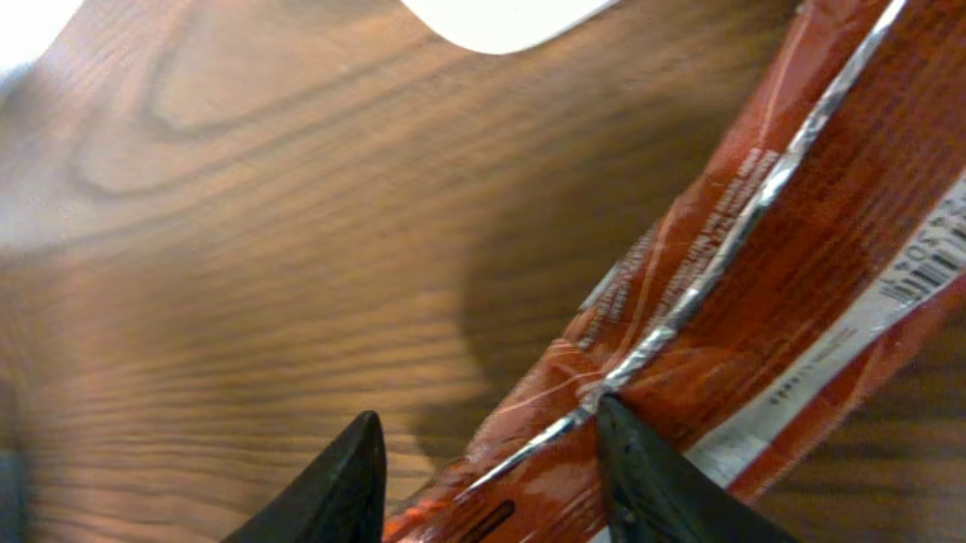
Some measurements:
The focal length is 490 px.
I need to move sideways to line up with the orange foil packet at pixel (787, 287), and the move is 5.1 cm to the right.
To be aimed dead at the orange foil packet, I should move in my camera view up.
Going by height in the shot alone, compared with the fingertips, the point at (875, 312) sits higher.
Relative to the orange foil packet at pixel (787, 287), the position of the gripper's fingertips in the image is lower.
